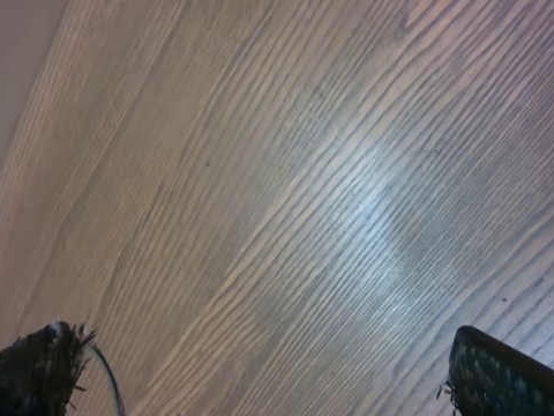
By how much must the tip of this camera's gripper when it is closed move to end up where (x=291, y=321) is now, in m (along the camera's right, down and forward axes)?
(0.015, 0.070, 0.250)

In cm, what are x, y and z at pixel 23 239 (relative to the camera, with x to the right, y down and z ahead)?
(-34.9, 4.4, 50.6)

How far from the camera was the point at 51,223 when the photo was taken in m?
0.48

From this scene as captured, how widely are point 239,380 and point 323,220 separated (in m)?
0.18

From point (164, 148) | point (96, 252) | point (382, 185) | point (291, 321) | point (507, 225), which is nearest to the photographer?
point (507, 225)

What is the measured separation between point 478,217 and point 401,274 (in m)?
0.07

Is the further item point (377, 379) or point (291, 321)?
point (291, 321)

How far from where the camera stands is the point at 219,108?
0.37 meters

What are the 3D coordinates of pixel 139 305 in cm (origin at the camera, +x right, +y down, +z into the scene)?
(-15.6, 11.1, 42.1)

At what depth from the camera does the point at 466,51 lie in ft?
0.92

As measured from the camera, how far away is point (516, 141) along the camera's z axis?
0.881 ft

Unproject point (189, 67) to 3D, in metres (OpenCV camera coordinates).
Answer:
(-0.090, -0.145, 0.385)

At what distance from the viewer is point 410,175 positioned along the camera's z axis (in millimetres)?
299

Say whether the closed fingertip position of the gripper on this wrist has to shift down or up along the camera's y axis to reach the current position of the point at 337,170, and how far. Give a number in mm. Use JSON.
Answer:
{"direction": "up", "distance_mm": 67}

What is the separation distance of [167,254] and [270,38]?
0.794 feet

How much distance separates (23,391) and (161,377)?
378 mm

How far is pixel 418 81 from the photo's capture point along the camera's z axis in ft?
0.97

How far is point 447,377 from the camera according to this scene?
0.29 meters

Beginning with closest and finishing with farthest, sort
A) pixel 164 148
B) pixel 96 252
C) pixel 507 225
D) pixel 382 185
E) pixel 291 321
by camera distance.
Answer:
pixel 507 225 < pixel 382 185 < pixel 291 321 < pixel 164 148 < pixel 96 252

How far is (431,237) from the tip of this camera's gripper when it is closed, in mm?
233

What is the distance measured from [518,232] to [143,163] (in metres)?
0.36

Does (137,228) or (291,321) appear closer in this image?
(291,321)

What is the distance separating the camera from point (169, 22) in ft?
1.29

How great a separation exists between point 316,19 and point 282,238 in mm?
197

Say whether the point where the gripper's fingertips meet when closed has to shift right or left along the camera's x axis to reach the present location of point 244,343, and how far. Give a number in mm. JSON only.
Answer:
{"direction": "left", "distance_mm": 30}

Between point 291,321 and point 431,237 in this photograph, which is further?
point 291,321

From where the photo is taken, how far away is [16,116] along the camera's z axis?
501 mm
